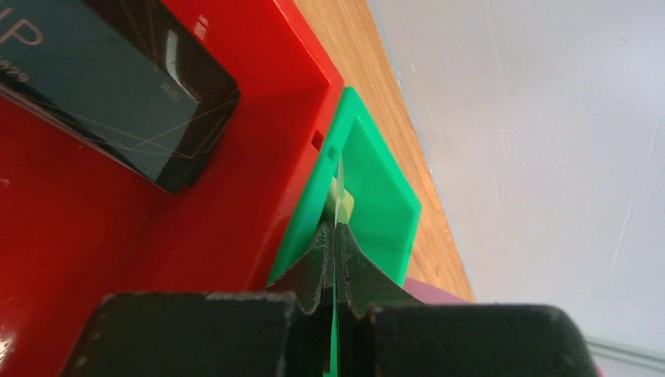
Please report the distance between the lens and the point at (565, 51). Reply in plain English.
Estimated at 29.2 centimeters.
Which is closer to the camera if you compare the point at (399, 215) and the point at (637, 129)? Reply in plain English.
Should be the point at (399, 215).
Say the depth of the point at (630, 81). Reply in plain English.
Close to 29.2 centimeters.
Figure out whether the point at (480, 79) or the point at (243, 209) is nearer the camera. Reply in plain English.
It looks like the point at (243, 209) is nearer.
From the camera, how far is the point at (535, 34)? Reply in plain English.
About 29.0 centimeters.
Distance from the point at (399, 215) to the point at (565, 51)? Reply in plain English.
21.8 centimeters or so.
